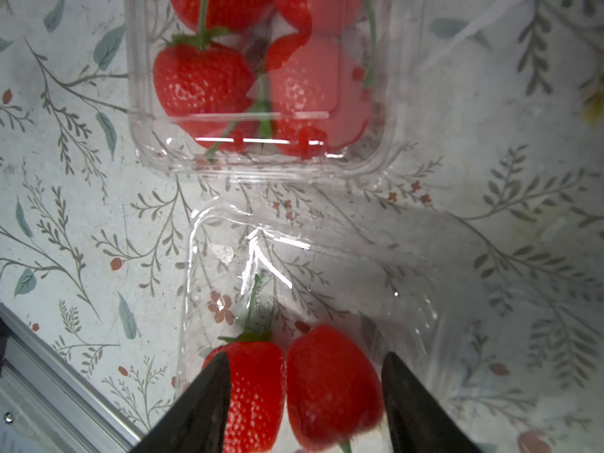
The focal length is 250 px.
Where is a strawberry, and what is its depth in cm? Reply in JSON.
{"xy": [333, 382], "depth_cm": 9.6}
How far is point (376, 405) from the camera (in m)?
0.098
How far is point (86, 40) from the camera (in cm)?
14.7
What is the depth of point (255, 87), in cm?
9.3
